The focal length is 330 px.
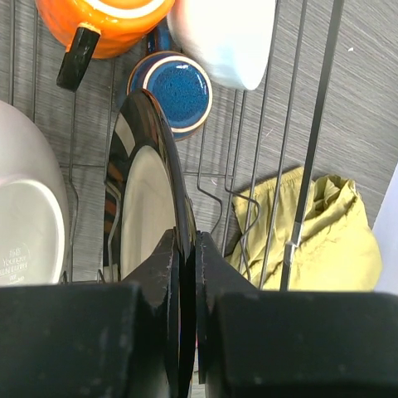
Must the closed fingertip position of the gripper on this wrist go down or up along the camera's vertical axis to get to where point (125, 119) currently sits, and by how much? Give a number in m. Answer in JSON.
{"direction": "up", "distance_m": 0.072}

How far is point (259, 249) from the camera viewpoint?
360 millimetres

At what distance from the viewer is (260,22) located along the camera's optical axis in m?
0.251

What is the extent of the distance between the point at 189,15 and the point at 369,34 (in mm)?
303

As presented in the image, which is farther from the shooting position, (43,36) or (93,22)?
(43,36)

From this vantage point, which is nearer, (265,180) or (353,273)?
(265,180)

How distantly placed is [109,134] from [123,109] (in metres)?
0.090

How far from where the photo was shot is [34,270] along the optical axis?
214 mm

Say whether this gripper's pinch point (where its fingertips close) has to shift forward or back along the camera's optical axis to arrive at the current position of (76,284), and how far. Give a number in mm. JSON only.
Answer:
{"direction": "back", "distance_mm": 114}

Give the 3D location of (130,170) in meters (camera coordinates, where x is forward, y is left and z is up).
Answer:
(0.235, 0.050, 0.021)

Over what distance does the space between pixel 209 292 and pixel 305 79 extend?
1.193ft

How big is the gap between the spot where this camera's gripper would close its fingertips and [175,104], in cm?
10.7

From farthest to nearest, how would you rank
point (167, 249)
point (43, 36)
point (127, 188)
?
point (43, 36), point (127, 188), point (167, 249)

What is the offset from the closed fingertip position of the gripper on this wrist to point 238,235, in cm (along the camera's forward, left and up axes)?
(23.1, -5.0, -2.5)

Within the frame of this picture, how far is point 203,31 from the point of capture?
22.5 cm

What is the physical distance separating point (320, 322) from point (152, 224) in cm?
17.9

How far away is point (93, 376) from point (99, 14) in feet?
0.659

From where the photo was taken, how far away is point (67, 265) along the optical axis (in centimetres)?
30.7

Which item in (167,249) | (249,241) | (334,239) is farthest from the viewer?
(334,239)

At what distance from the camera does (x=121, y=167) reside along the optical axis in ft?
0.813

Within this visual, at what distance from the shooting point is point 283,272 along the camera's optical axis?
11.57 inches

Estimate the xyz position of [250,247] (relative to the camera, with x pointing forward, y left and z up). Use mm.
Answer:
(363, -57, -54)

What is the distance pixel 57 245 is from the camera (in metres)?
0.237

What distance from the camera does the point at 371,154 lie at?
0.449m

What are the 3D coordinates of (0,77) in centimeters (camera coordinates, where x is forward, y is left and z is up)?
(25.9, 16.1, 9.8)

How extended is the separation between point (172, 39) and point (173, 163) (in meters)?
0.154
